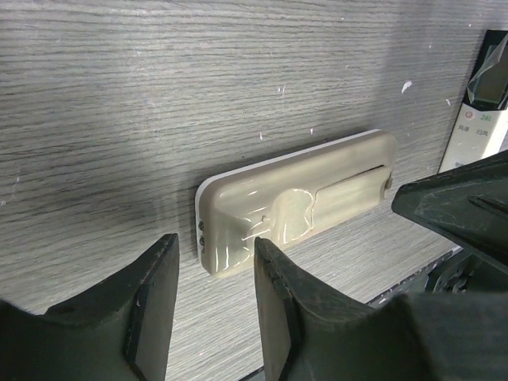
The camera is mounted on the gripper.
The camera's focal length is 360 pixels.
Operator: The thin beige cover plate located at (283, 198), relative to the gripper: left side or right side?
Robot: From what I can see, right.
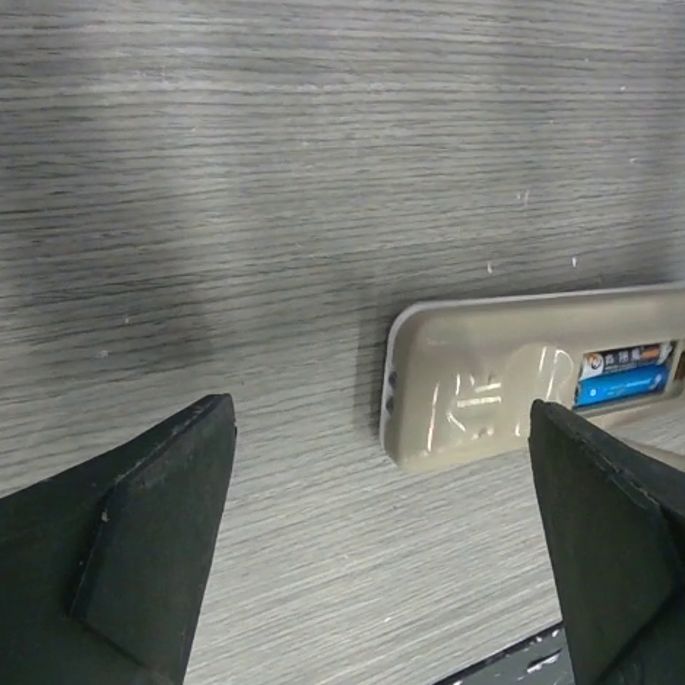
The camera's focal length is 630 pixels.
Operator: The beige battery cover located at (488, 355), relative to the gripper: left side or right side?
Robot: From what I can see, right.
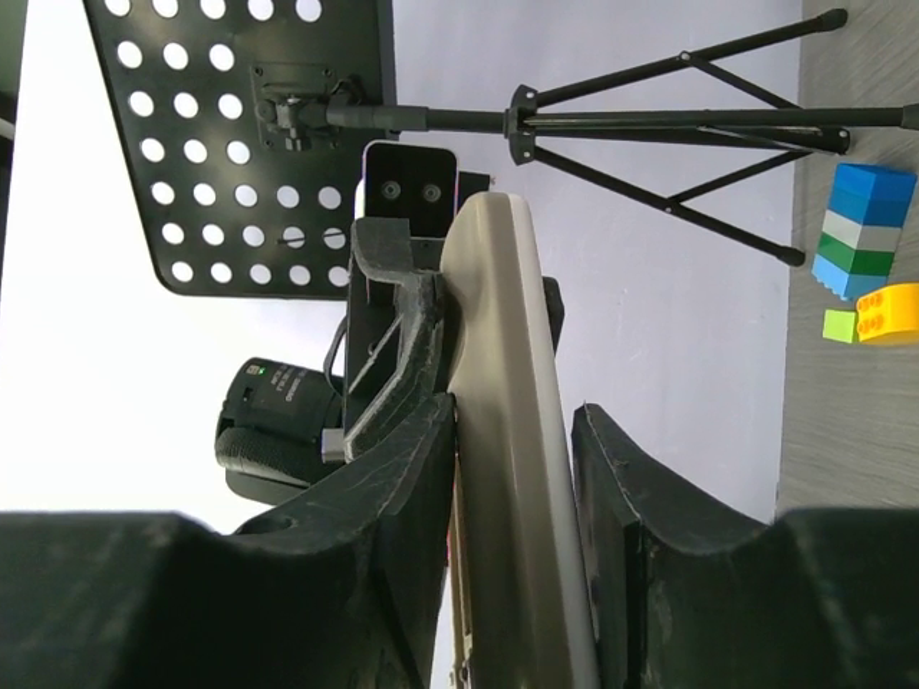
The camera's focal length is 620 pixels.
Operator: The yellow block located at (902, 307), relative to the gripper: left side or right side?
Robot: From what I can see, right.
